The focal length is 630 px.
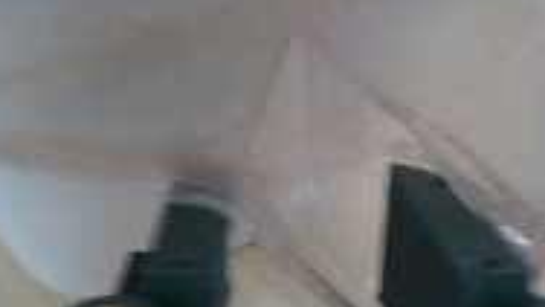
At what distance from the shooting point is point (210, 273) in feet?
0.246

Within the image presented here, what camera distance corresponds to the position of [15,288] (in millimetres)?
168

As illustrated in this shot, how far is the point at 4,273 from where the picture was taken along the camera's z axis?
6.65 inches

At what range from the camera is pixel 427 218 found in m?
0.084
